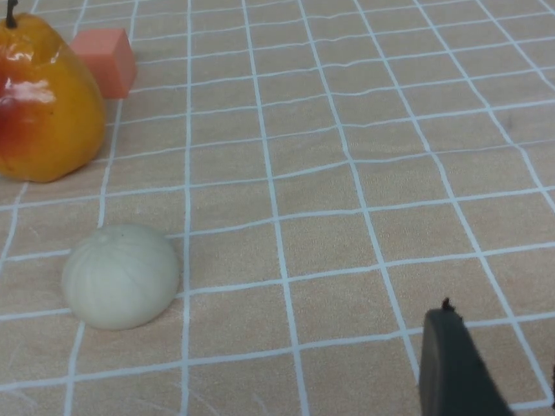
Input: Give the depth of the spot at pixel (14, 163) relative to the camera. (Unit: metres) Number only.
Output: 0.330
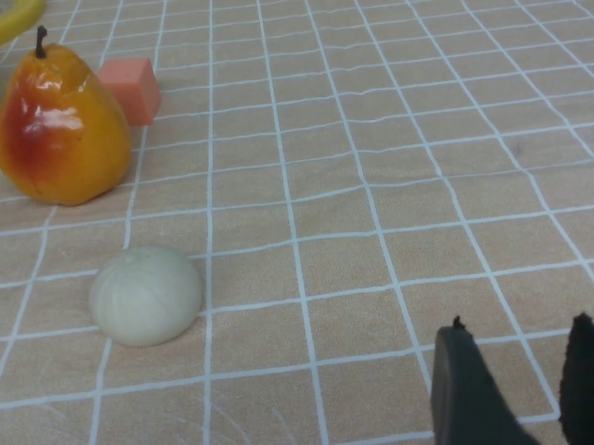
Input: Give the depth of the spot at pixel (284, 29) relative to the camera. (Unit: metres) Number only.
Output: 0.530
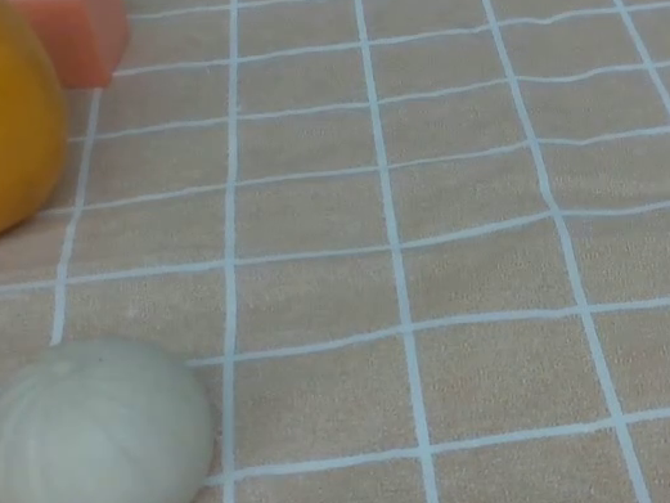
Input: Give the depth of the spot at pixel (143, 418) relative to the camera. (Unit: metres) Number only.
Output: 0.261
